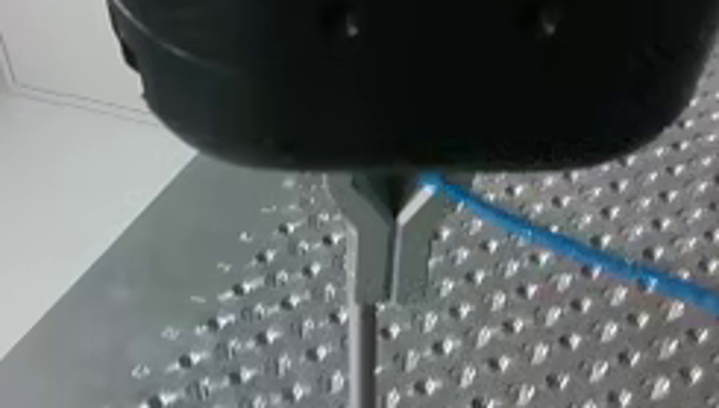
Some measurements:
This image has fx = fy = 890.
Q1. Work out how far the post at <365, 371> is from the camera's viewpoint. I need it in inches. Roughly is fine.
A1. around 10 inches

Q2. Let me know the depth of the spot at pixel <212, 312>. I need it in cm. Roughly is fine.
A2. around 33 centimetres

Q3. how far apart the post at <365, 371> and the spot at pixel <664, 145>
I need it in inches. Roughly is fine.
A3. around 9 inches

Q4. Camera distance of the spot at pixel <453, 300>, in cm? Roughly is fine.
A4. around 34 centimetres

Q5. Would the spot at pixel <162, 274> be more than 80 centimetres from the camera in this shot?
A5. no

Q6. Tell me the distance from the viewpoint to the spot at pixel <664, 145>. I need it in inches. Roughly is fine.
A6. around 16 inches

